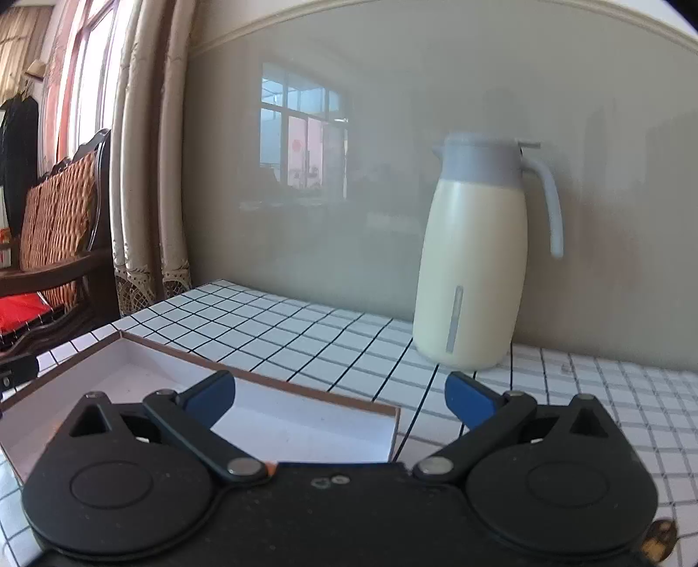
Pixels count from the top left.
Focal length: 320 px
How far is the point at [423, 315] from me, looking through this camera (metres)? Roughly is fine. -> 0.39 metres
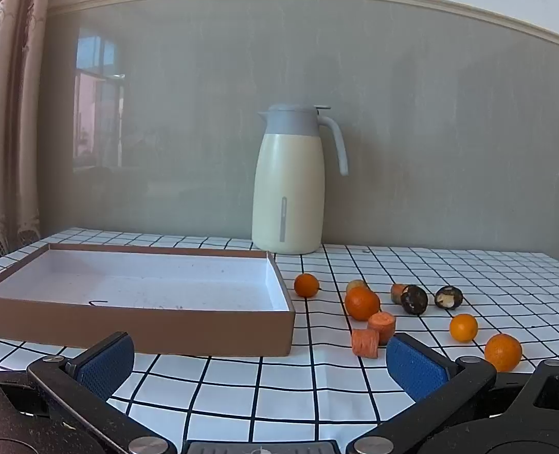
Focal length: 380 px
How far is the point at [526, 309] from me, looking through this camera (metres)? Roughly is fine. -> 0.47 metres
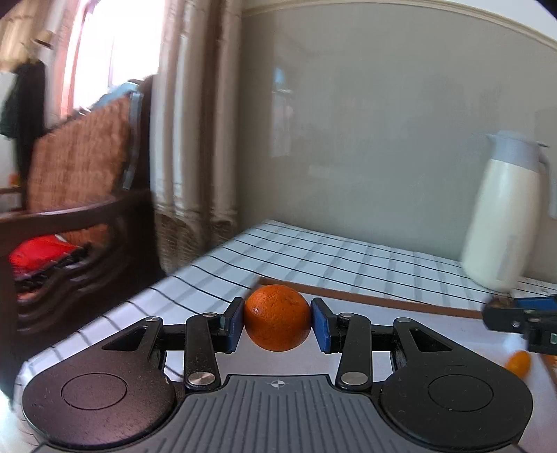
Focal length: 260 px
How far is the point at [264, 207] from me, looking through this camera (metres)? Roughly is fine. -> 0.63 metres
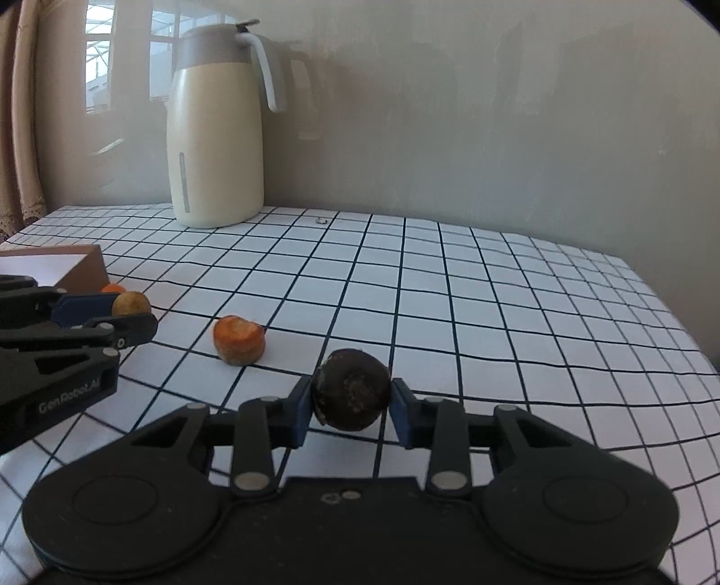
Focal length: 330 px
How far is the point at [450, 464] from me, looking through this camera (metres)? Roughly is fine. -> 0.06 metres
